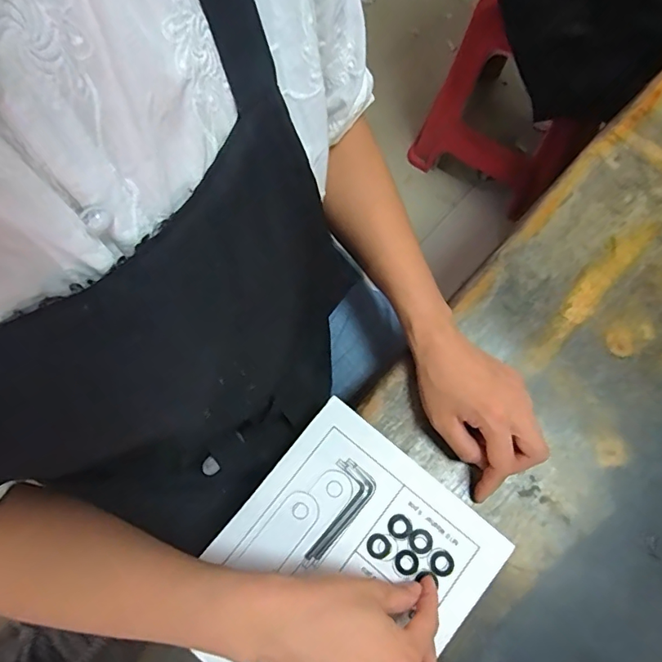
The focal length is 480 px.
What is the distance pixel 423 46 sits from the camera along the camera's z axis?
1496mm

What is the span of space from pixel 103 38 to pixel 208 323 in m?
0.141

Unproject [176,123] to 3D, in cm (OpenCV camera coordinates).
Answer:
(-6.5, -8.8, 20.4)

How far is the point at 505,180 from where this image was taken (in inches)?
44.63

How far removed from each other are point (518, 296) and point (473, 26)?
0.759 metres

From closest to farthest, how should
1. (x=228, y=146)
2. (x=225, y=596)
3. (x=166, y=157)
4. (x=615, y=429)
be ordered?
(x=166, y=157), (x=228, y=146), (x=225, y=596), (x=615, y=429)

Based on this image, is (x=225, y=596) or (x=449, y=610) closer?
(x=225, y=596)

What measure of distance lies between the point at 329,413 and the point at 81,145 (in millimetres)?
297

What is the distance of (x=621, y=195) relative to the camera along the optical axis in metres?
0.482

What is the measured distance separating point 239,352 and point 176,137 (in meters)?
0.143

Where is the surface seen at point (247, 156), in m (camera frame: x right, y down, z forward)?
(-0.042, -0.087, 0.240)

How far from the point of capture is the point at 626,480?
412mm

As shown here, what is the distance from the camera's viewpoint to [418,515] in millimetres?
402

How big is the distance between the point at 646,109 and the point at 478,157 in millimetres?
647

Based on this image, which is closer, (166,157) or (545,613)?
(166,157)

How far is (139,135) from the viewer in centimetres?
19.5

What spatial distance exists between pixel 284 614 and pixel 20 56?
0.310 metres

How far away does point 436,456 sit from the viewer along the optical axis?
1.368 feet

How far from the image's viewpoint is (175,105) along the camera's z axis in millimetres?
198

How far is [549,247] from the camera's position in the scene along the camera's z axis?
1.541 feet

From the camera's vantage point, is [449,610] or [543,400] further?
[543,400]

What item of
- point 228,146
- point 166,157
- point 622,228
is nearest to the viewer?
point 166,157

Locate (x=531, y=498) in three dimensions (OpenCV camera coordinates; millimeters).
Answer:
(171, 142, 409)
